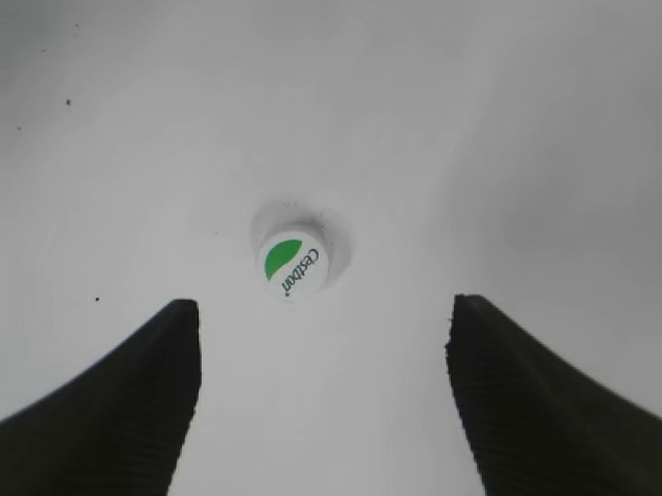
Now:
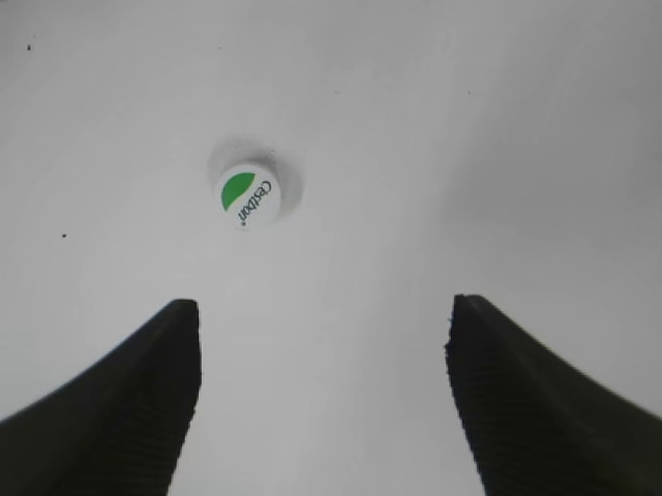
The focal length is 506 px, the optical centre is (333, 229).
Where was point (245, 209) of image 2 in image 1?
[290, 279]
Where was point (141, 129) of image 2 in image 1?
[180, 190]
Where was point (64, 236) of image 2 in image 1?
[96, 299]
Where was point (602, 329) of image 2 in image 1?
out of view
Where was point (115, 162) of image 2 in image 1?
[151, 225]
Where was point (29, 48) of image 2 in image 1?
[68, 102]
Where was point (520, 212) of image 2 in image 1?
[596, 284]
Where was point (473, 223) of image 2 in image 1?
[541, 296]
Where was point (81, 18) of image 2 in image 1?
[120, 72]
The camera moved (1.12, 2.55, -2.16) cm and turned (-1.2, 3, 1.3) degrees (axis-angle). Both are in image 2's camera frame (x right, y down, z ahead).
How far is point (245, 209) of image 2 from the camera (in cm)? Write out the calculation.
In image 1: (290, 279)
Lens distortion: small
Corrected for the turn = (290, 279) rotated by (1.2, -3, -1.3) degrees = (264, 270)
Parallax in y = 270 - 209 = 61 px
Pixels from centre = 270 - 229 = 41 px
Depth = (focal length * move down - pixels from centre * move ahead) / parallax = (506 * 2.55 - 41 * (-2.16)) / 61 = (1290.3 - (-88.56)) / 61 = 1378.86 / 61 = 22.6 cm
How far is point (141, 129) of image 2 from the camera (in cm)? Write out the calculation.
In image 1: (180, 190)
Lens distortion: small
Corrected for the turn = (180, 190) rotated by (1.2, -3, -1.3) degrees = (149, 182)
Parallax in y = 182 - 129 = 53 px
Pixels from centre = 182 - 229 = -47 px
Depth = (focal length * move down - pixels from centre * move ahead) / parallax = (506 * 2.55 - (-47) * (-2.16)) / 53 = (1290.3 - 101.52) / 53 = 1188.78 / 53 = 22.4 cm
